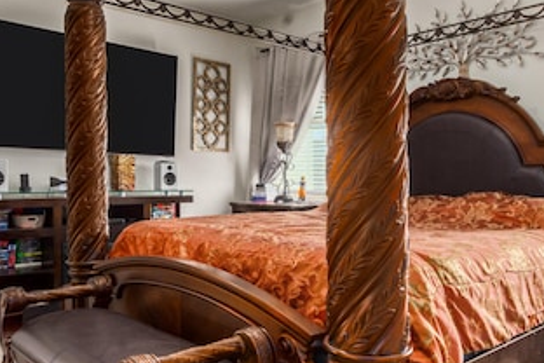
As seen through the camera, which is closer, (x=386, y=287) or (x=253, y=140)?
(x=386, y=287)

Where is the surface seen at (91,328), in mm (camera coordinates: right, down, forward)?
(-690, 559, 1994)

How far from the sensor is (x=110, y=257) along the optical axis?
2663 millimetres

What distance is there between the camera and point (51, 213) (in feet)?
13.1

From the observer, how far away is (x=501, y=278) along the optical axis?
1965mm

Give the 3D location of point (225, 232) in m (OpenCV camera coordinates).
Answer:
(-0.20, 0.22, 2.25)

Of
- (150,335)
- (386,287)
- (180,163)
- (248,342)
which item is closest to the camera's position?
(386,287)

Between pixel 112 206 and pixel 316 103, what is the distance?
7.21ft

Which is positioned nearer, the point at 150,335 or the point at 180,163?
the point at 150,335

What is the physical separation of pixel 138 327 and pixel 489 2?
327cm

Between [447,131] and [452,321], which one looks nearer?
[452,321]

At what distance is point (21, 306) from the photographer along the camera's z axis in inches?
88.0

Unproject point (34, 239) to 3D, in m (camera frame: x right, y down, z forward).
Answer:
(-1.83, 0.45, 3.98)

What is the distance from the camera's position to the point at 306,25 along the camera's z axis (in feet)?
17.2

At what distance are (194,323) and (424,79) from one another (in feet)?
9.45

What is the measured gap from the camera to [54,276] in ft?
12.9

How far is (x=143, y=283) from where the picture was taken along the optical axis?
92.8 inches

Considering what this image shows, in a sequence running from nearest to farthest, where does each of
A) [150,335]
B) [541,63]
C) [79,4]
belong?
[150,335]
[79,4]
[541,63]

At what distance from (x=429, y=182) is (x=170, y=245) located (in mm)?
2087

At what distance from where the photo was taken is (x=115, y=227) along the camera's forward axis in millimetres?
4337

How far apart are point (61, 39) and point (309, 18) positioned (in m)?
2.36

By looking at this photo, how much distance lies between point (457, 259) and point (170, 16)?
2087mm

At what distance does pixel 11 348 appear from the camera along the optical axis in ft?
7.03
